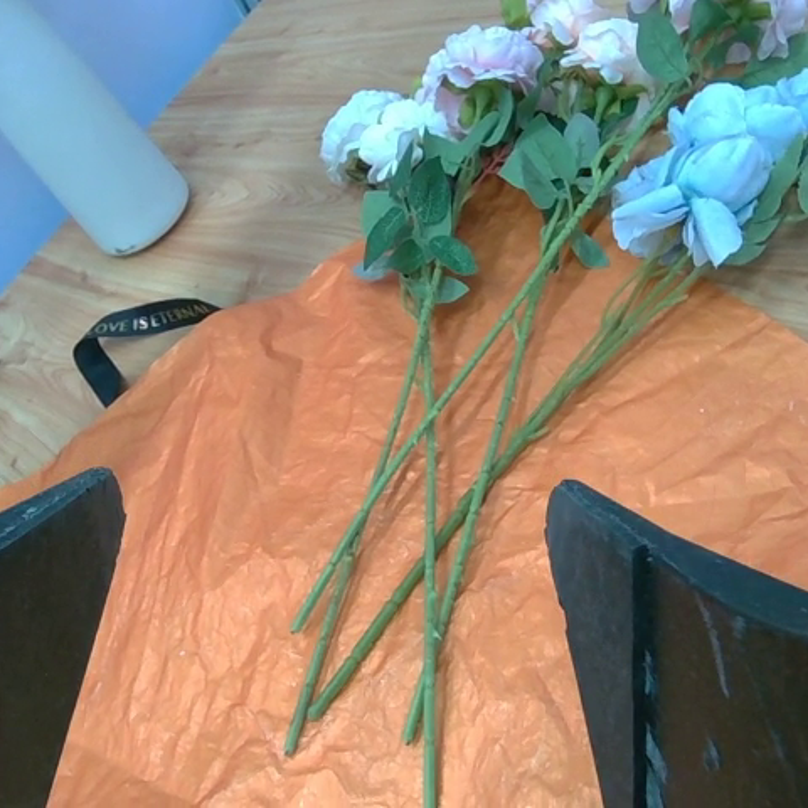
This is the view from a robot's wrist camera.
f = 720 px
* **the black strap at (x=165, y=315) left/right from fingers:** Left: 0.145 m.
* **fingertips to the black strap at (x=165, y=315) along approach axis:** 0.323 m.
